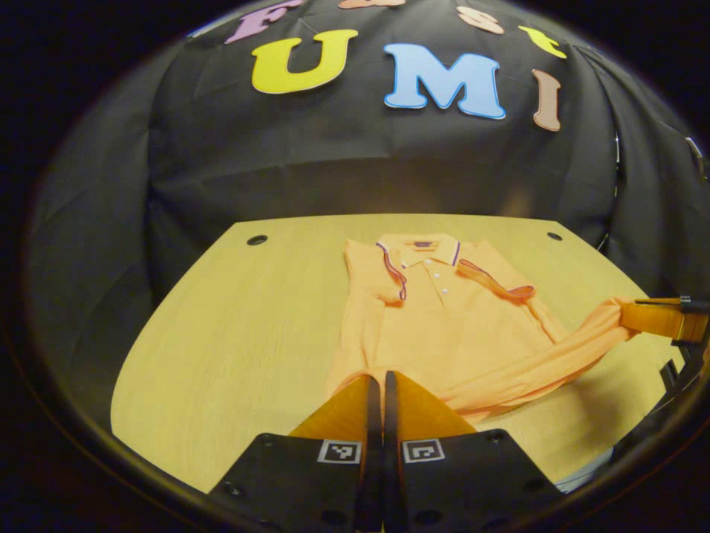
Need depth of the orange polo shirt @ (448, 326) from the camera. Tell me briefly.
303mm, roughly.
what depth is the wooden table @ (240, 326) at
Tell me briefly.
Estimated at 330mm.
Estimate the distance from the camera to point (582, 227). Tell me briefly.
619mm or so.
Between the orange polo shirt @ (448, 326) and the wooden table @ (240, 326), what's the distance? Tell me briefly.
About 311mm apart.
